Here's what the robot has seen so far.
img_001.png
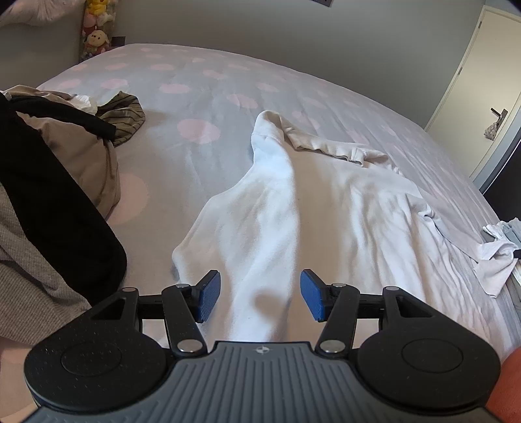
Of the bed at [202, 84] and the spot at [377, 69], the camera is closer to the bed at [202, 84].
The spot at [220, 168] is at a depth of 31 cm.
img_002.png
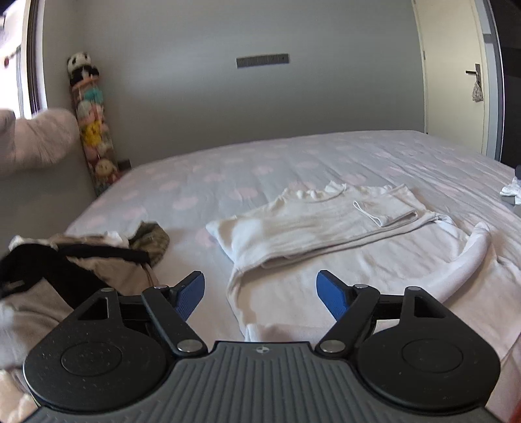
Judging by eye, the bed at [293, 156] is 89 cm from the camera.
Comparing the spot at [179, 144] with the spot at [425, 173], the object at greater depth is the spot at [179, 144].
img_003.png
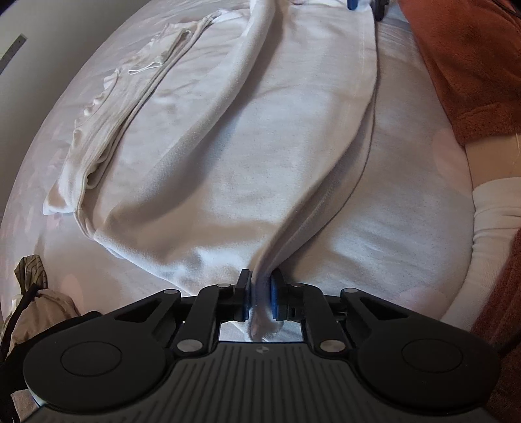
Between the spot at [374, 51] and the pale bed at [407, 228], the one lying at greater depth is the spot at [374, 51].
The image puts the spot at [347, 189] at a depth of 16 cm.
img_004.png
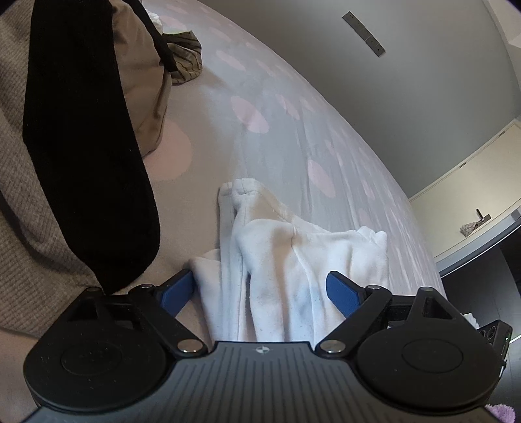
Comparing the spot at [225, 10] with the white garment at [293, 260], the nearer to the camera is the white garment at [293, 260].
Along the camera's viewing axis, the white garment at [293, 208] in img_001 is 24 cm out.
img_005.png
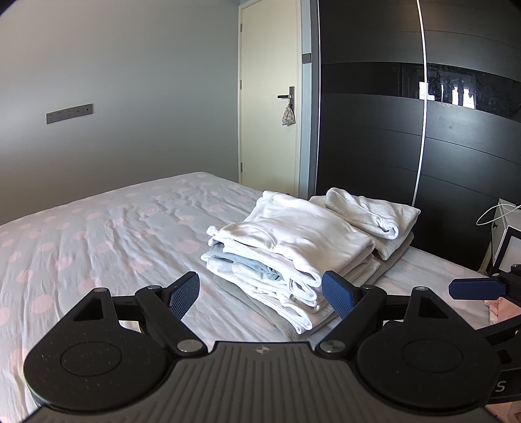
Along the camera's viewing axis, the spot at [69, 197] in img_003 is 25 cm out.
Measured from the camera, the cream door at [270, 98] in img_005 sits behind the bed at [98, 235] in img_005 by 146 cm.
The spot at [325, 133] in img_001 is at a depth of 50 cm.
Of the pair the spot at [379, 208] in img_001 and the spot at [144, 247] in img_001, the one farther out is the spot at [379, 208] in img_001.
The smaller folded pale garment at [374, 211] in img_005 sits 57 cm from the camera.
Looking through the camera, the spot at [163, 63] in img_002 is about 160 cm away.
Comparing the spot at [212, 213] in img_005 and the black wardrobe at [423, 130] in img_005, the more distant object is the black wardrobe at [423, 130] in img_005.
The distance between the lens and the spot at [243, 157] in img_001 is 34 cm.
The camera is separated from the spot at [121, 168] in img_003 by 25 cm.
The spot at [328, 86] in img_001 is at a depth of 97 cm.
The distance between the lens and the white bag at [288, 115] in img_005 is 196 cm.
